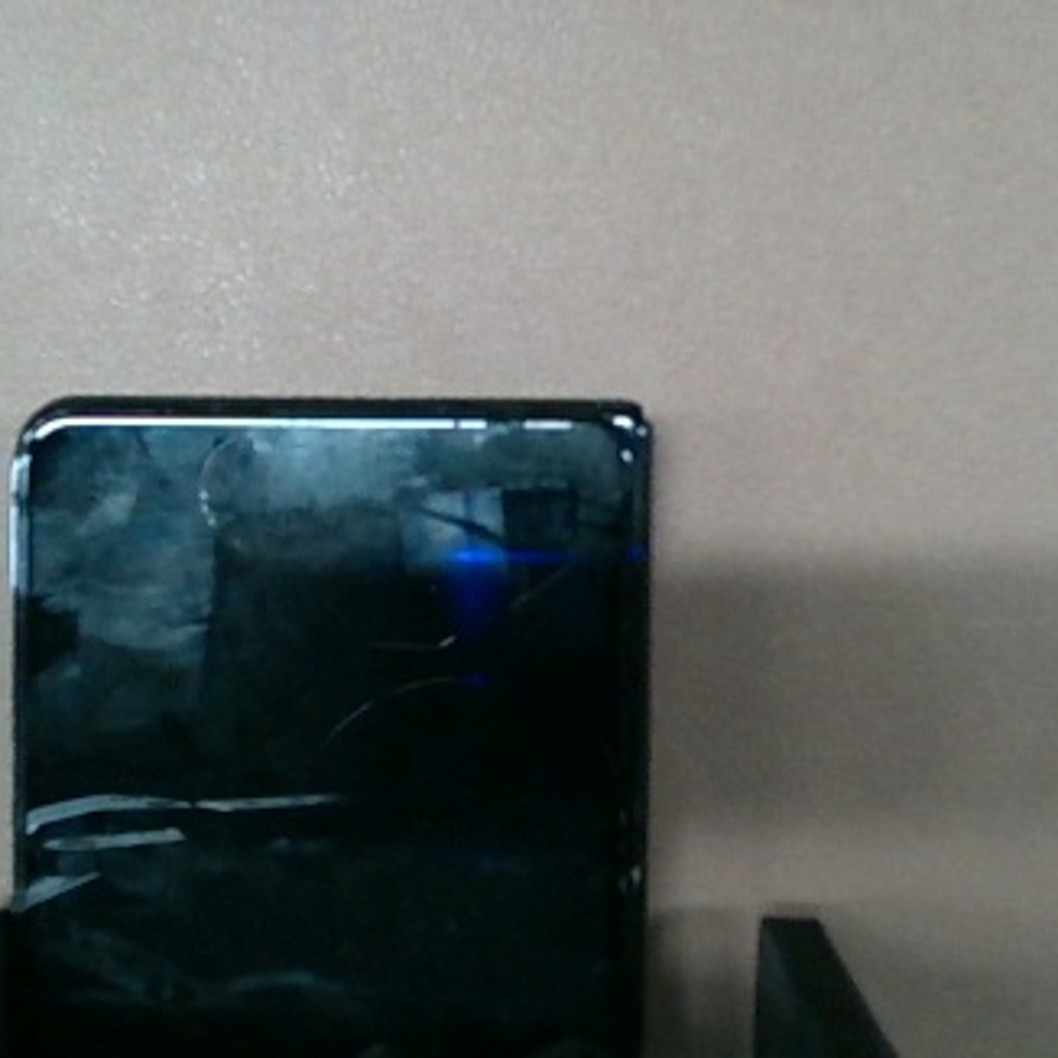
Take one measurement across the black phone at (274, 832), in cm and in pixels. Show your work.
Actual size ≈ 7.1 cm
Edges: (17, 832), (644, 832)
Size in pixels = 644 - 17 = 627 px
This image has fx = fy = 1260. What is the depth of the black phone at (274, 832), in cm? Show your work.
Distance from the camera = focal length · actual size / size in pixels = 1260 · 7.1 / 627 = 14.3 cm
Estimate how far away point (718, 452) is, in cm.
15.2
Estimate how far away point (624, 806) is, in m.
0.141
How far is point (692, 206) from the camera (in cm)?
15.1
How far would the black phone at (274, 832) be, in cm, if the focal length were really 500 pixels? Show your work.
Distance from the camera = focal length · actual size / size in pixels = 500 · 7.1 / 627 = 5.7 cm
